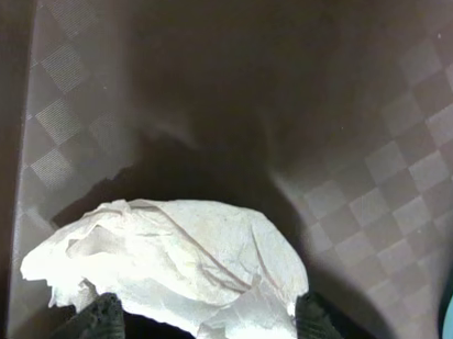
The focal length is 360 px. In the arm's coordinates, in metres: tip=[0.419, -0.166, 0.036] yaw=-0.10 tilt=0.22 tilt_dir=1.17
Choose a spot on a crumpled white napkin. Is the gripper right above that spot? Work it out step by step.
Crumpled white napkin: pixel (180, 260)
Where the gripper would land: (201, 307)
Error right in the image ~ -0.006 m
Error up in the image ~ 0.009 m
Image right, in the arm's axes = (cos(yaw), sin(yaw)) = (cos(-0.10), sin(-0.10)) = (0.995, -0.100)
Image up, in the arm's axes = (-sin(yaw), cos(yaw)) = (0.100, 0.995)
Move = error right * image right + error up * image up = -0.006 * (0.995, -0.100) + 0.009 * (0.100, 0.995) = (-0.005, 0.010) m
Goal = tip + move = (0.419, -0.166) + (-0.005, 0.010) = (0.414, -0.156) m
Length of the move = sqrt((-0.005)**2 + 0.010**2) = 0.011 m
Lined up (within 0.02 m)? 0.011 < 0.02, so yes
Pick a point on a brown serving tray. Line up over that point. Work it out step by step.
Brown serving tray: pixel (368, 108)
Where the gripper would land: (201, 307)
Error right in the image ~ 0.060 m
Error up in the image ~ 0.052 m
Image right, in the arm's axes = (cos(yaw), sin(yaw)) = (cos(-0.10), sin(-0.10)) = (0.995, -0.100)
Image up, in the arm's axes = (-sin(yaw), cos(yaw)) = (0.100, 0.995)
Move = error right * image right + error up * image up = 0.060 * (0.995, -0.100) + 0.052 * (0.100, 0.995) = (0.065, 0.046) m
Goal = tip + move = (0.419, -0.166) + (0.065, 0.046) = (0.484, -0.120) m
Length of the move = sqrt(0.065**2 + 0.046**2) = 0.080 m
Lined up already (within 0.02 m)? 0.080 >= 0.02, so no
